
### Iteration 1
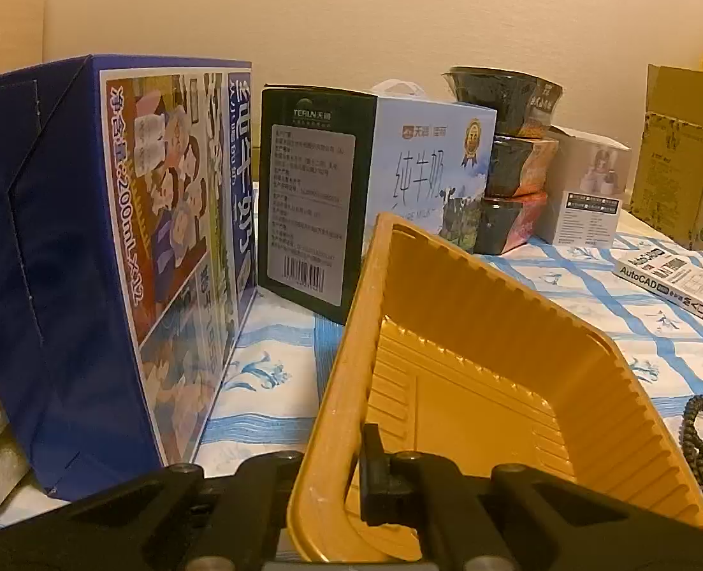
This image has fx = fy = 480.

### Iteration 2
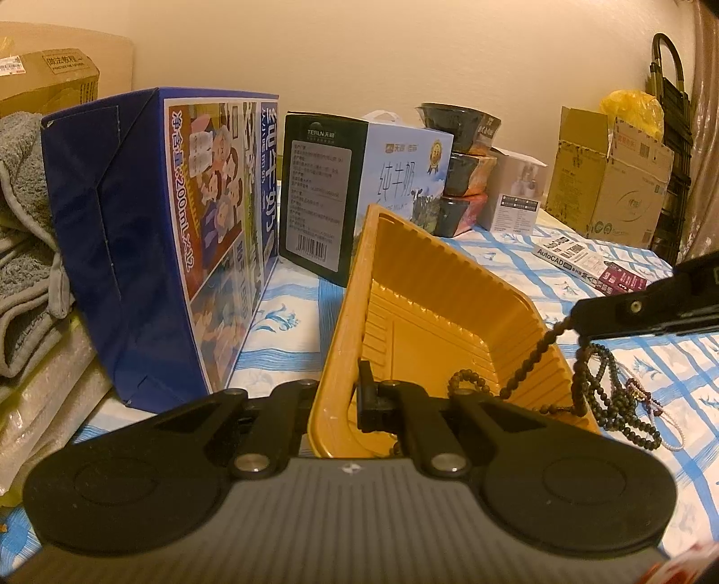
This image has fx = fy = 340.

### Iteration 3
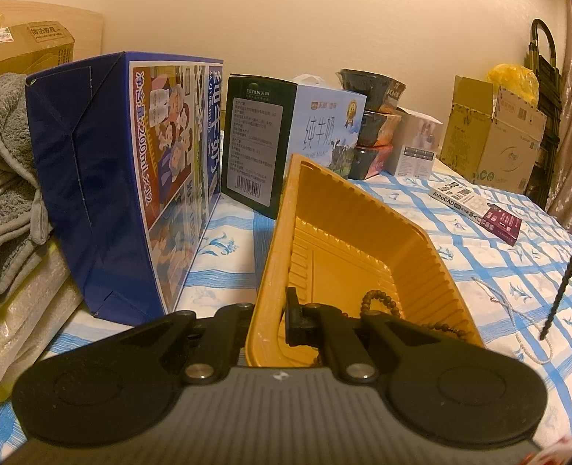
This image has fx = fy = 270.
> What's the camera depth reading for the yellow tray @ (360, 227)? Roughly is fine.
It's 0.34 m away.
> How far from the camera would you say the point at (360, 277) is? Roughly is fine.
Maybe 0.31 m.
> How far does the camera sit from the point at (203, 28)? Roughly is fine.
Its depth is about 0.90 m.
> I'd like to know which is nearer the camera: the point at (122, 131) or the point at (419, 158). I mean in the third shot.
The point at (122, 131) sits closer.
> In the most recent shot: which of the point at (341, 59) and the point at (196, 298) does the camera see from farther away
Farther: the point at (341, 59)
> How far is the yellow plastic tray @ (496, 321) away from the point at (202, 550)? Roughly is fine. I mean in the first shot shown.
It's about 0.29 m.
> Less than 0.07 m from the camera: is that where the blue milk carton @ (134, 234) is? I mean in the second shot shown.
no
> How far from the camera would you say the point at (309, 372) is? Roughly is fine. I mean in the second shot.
Its depth is about 0.28 m.
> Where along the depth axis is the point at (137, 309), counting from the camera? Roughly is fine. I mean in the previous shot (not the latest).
0.17 m from the camera.
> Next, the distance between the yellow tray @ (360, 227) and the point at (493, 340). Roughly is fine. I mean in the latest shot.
Just about 0.23 m.
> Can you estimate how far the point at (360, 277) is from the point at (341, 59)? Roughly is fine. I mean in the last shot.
They're about 1.12 m apart.
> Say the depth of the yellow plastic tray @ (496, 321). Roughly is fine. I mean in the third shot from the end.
The yellow plastic tray @ (496, 321) sits about 0.32 m away.
